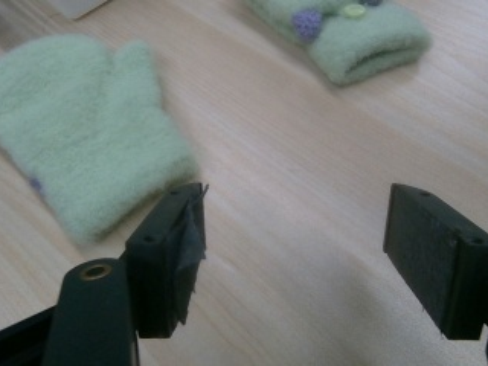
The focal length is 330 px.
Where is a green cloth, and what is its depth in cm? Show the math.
Position in the image: (66, 107)
Edge pixels: (18, 168), (154, 78)
Apparent span = sqrt((154 - 18)^2 + (168 - 78)^2) = 163 px
Actual span: about 7.5 cm
Depth = focal length * actual span / apparent span = 330 * 7.5 / 163 = 15.2 cm
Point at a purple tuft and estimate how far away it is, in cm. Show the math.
Position in the image: (307, 19)
Edge pixels: (293, 25), (321, 25)
Apparent span = 321 - 293 = 28 px
Actual span: about 1.4 cm
Depth = focal length * actual span / apparent span = 330 * 1.4 / 28 = 16.5 cm
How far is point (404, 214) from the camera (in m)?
0.089
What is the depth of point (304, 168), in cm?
14.9
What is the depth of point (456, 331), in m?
0.070
